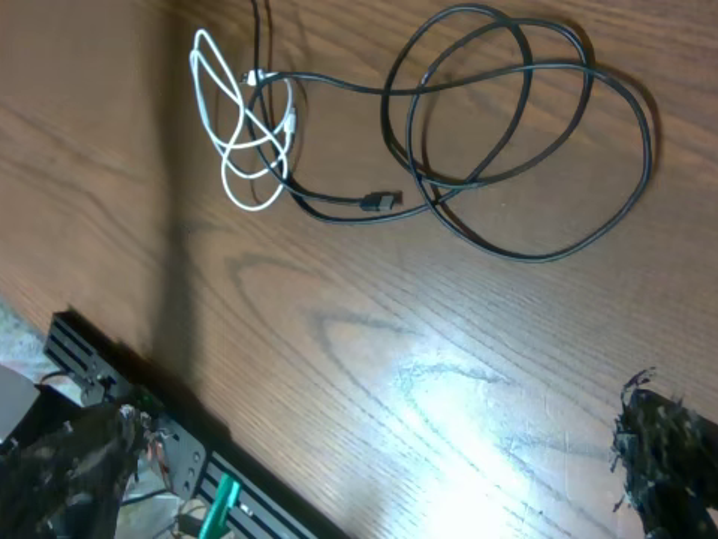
I'd like the distance from the camera to pixel x=664, y=63. Round it.
12 inches
Please report the distance between the lens and pixel x=283, y=41. Round it.
18 inches
Estimate the distance that separates pixel x=664, y=63 and pixel x=400, y=514. Round it.
15 inches
Does the gap between the lens and pixel x=524, y=160 exceed 30 inches?
No
I'd like the distance from the camera to pixel x=400, y=514. Round it.
16 inches
